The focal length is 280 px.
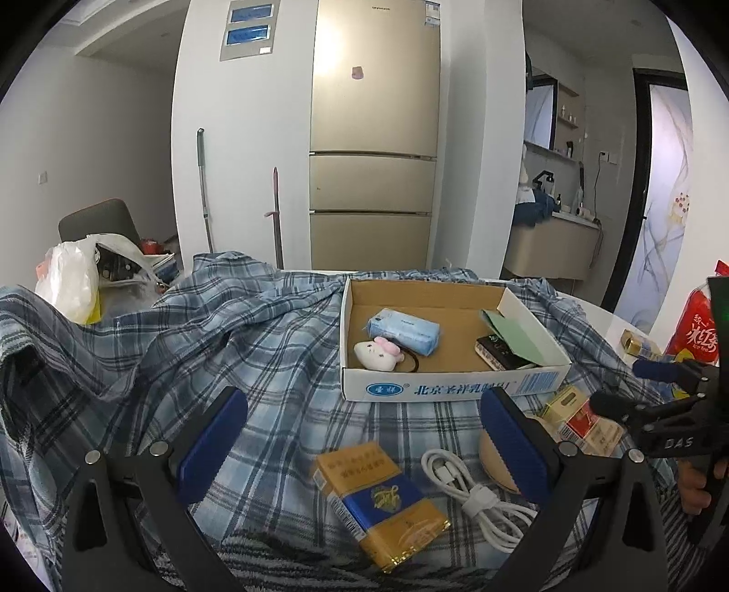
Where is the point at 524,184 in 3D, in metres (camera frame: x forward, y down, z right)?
(1.203, -0.647, 0.842)

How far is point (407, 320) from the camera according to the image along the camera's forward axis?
0.317 meters

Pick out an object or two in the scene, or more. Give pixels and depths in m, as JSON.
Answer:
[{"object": "blue tissue pack", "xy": [403, 329], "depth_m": 0.303}, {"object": "yellow-blue packet", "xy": [381, 499], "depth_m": 0.140}, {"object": "small white plush toy", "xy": [378, 356], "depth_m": 0.265}, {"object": "cardboard box", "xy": [456, 390], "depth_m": 0.235}, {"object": "gold fridge", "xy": [374, 137], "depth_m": 0.967}]

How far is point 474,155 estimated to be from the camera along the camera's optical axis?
3.852ft

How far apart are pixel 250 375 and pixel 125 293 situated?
0.253 metres

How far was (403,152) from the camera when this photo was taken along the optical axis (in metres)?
1.008

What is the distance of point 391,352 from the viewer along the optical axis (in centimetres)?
27.1

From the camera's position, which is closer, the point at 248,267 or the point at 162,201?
the point at 248,267

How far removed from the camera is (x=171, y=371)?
22.7cm

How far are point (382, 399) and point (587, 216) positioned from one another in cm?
207.3

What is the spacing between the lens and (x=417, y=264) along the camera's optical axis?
1.263m

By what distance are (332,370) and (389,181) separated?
0.985m

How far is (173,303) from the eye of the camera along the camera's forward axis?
30.4 centimetres

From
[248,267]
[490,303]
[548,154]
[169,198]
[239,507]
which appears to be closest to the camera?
[239,507]

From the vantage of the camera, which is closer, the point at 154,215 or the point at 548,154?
the point at 548,154

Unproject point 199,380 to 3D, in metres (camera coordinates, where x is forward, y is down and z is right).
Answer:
(0.236, 0.073, -0.164)

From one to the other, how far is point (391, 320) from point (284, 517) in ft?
0.748

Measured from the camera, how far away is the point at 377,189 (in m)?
1.078
